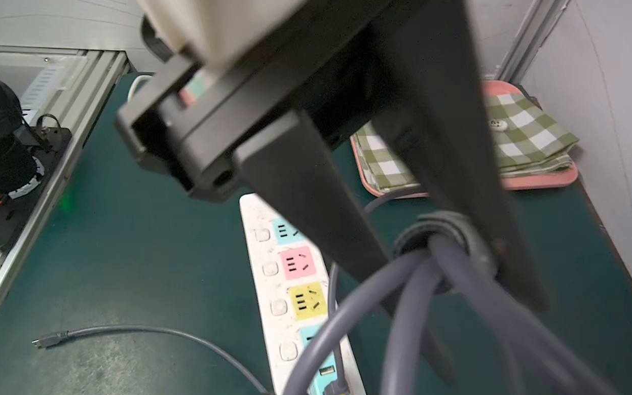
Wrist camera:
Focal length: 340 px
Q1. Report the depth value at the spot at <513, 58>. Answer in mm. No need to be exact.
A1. About 675 millimeters from the camera.

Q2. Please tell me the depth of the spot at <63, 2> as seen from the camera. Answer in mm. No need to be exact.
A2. Close to 557 millimeters.

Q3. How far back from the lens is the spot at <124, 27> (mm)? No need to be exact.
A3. 594 millimeters, roughly.

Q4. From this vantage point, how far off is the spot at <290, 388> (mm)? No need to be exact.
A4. I'd say 78 millimeters.

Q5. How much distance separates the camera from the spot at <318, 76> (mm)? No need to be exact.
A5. 86 millimeters or so.

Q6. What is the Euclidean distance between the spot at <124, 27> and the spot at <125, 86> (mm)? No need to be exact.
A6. Estimated: 101 millimeters.

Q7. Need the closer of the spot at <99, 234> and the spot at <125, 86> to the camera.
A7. The spot at <99, 234> is closer to the camera.

